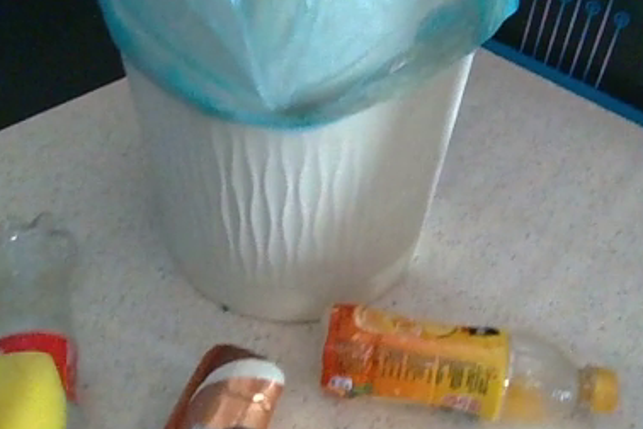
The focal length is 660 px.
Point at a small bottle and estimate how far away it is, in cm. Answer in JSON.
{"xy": [490, 373], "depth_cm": 42.9}
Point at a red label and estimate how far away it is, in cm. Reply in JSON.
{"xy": [36, 337], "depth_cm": 41.5}
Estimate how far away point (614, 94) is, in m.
0.81
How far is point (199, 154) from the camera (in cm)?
39.8
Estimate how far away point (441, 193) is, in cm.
64.1
